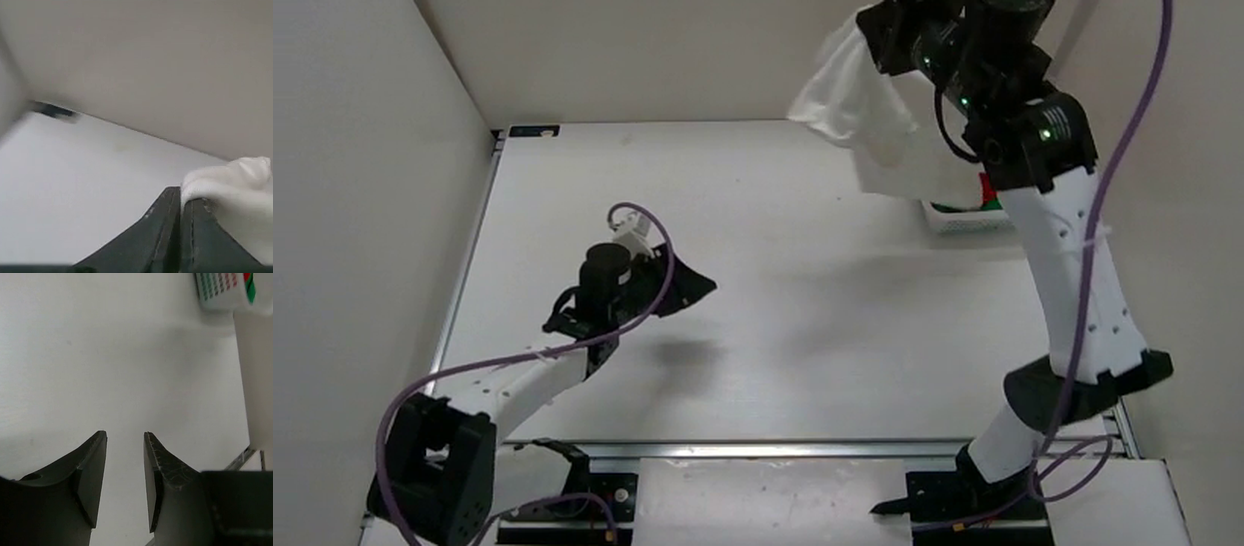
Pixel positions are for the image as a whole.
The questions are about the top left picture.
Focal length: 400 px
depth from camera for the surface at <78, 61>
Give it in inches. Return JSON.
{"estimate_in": 31.9}
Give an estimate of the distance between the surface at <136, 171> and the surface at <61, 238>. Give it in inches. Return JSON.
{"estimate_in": 7.6}
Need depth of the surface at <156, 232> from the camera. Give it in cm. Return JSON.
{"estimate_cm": 9.9}
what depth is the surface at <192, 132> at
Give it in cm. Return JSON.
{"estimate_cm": 77.2}
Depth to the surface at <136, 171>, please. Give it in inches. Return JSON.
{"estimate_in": 32.7}
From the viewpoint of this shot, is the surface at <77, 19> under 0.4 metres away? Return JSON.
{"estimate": false}
